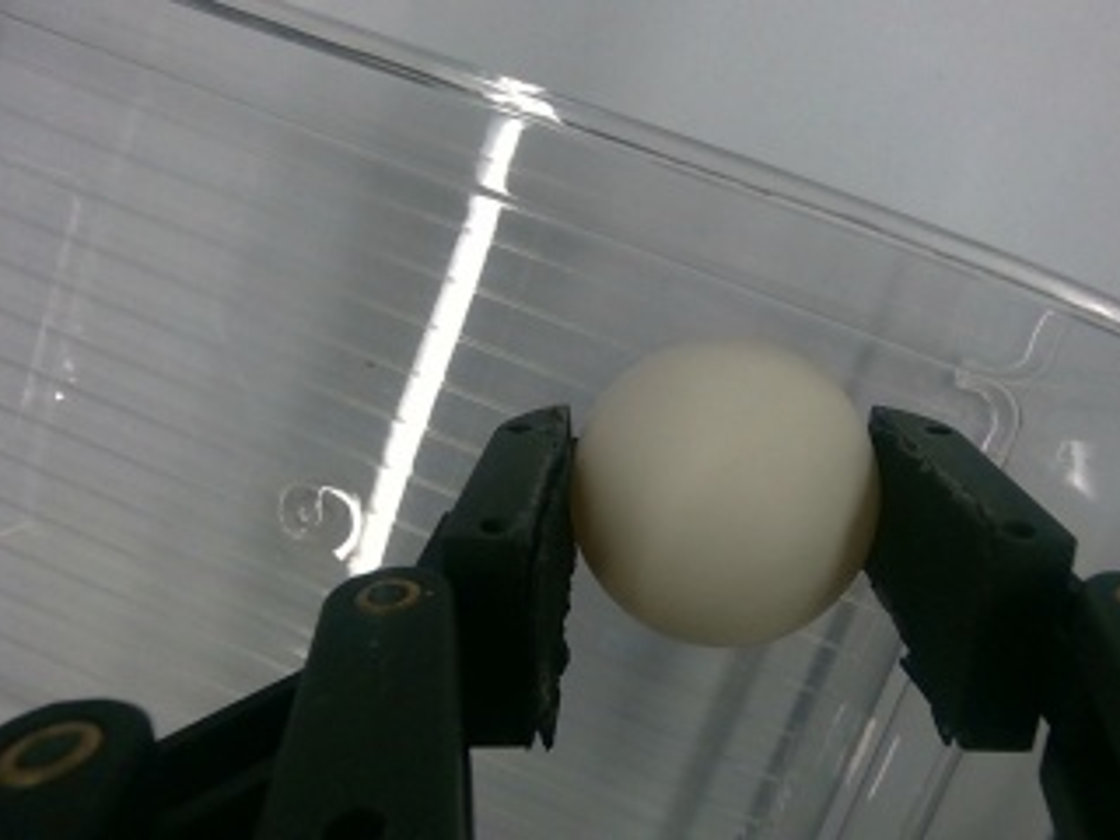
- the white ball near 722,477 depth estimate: 7.7 cm
